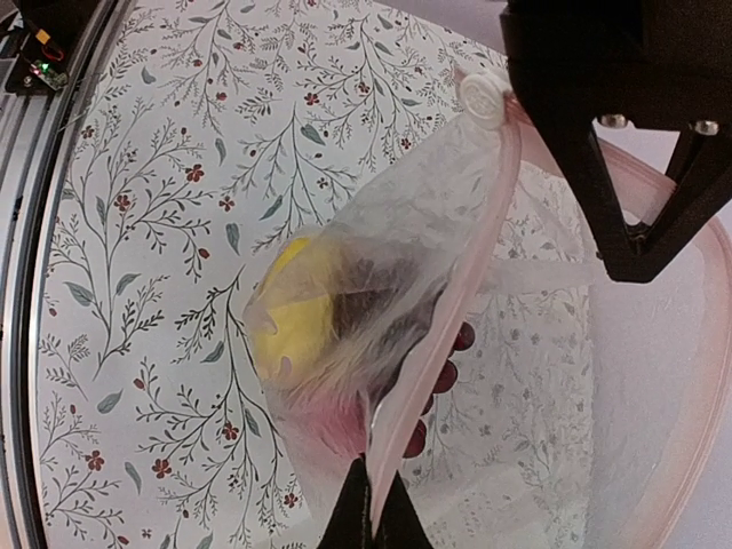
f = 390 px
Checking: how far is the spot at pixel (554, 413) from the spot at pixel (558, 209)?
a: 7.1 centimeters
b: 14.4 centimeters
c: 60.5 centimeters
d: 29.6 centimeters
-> d: 29.6 centimeters
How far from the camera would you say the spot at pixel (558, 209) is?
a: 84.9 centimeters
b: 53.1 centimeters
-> b: 53.1 centimeters
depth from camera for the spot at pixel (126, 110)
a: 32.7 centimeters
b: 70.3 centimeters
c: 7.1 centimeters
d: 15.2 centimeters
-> a: 32.7 centimeters
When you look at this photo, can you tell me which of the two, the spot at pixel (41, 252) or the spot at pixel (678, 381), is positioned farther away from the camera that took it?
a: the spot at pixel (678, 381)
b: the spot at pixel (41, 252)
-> a: the spot at pixel (678, 381)
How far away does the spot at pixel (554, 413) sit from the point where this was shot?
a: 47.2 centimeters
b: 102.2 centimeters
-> a: 47.2 centimeters
